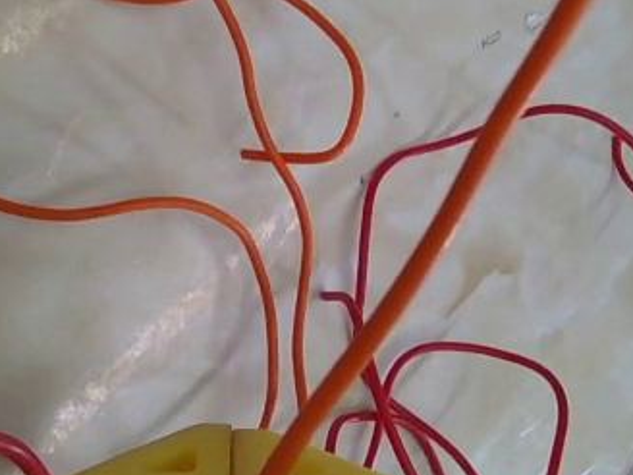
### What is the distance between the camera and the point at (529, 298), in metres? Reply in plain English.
The point at (529, 298) sits about 0.188 m away.

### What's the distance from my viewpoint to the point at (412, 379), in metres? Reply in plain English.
0.165 m from the camera.

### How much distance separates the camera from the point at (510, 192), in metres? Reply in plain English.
The point at (510, 192) sits about 0.182 m away.

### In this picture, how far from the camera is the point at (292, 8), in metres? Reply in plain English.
I'd say 0.139 m.

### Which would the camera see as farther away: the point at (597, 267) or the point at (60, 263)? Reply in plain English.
The point at (597, 267) is deeper.

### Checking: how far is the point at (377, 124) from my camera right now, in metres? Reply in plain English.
Roughly 0.154 m.

